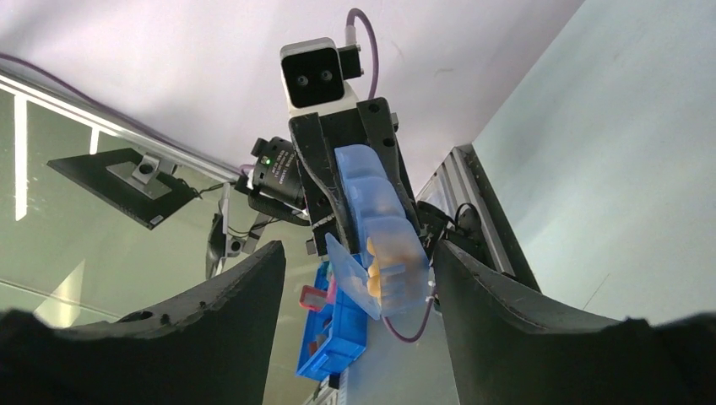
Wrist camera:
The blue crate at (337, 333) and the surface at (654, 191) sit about 0.599 m from each other.
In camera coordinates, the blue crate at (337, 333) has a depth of 0.755 m.
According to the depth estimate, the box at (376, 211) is 0.160 m from the camera.
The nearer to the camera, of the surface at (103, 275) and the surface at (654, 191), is the surface at (654, 191).
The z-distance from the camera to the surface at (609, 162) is 0.400 m.
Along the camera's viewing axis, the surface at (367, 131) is 0.240 m out.
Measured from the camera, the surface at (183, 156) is 0.805 m away.
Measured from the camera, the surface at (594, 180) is 0.407 m away.
